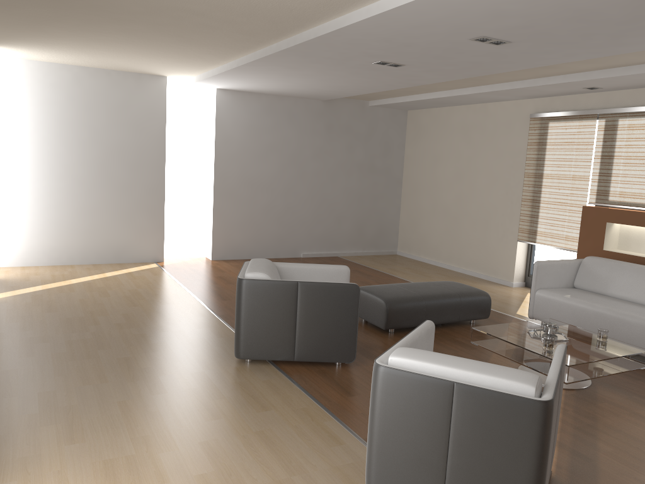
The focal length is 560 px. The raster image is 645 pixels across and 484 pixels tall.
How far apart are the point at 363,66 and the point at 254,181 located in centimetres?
334

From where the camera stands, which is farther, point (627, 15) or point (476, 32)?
point (476, 32)

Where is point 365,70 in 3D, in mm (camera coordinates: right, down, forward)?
(451, -1793, 5835)

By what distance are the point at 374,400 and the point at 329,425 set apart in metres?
0.91

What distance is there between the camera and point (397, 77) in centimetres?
616

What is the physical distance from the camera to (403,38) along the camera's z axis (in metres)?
4.31

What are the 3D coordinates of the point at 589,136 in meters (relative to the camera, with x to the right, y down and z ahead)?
(3.13, -1.23, 6.53)

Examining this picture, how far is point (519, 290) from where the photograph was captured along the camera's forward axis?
7403mm

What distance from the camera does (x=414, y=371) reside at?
2.39 meters

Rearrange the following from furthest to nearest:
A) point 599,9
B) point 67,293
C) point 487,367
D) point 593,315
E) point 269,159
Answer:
point 269,159 → point 67,293 → point 593,315 → point 599,9 → point 487,367

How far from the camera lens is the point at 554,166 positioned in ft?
22.9

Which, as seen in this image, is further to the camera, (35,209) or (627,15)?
(35,209)

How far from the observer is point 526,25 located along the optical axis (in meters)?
3.75

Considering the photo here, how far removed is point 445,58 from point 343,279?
2.17 metres

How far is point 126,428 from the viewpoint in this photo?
3.11 metres

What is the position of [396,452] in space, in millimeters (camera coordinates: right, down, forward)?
(324, 918, 2442)

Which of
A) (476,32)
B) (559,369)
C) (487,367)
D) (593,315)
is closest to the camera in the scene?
(487,367)

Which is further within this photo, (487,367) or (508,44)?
(508,44)

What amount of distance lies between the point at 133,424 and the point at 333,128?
6.62m

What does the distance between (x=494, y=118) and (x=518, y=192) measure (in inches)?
45.3

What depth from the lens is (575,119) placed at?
6.70 meters

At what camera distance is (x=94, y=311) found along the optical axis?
5347 millimetres

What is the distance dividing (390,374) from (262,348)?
188cm
